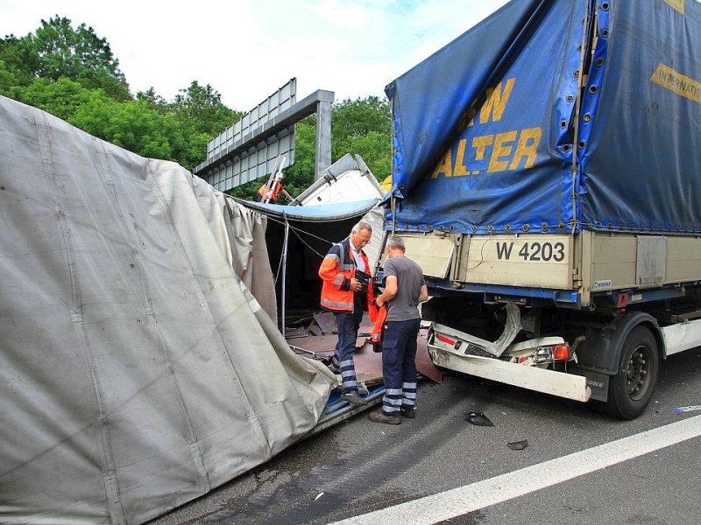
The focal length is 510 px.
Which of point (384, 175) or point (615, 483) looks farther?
point (384, 175)

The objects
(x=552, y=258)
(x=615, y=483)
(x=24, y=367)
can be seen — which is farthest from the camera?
(x=552, y=258)

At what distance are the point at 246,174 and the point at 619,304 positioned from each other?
17.7 m

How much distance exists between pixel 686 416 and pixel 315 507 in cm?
390

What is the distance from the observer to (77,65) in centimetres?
4119

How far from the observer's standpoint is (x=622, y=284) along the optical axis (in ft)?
14.9

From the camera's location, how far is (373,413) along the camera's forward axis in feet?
16.3

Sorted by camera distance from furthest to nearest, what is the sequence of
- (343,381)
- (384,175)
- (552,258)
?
(384,175), (343,381), (552,258)

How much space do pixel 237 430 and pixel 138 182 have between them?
2.18 m

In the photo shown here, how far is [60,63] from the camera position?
39.8 metres

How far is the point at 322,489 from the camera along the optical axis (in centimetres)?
356

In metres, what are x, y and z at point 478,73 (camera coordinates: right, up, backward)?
(1.27, 1.88, -5.02)

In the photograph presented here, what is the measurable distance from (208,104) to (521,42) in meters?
48.9

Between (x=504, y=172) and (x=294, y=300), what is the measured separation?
7.44 m

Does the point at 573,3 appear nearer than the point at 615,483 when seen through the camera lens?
No

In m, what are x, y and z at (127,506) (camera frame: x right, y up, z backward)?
(-1.30, -1.42, -2.94)

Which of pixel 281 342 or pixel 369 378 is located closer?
pixel 281 342

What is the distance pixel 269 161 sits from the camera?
17.7 meters

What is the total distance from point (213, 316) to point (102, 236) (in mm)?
1000

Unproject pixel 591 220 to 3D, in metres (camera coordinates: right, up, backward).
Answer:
(2.06, 0.36, -4.32)

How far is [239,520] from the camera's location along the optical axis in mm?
3131

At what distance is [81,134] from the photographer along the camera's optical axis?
12.6 feet

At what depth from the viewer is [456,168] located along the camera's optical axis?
537cm
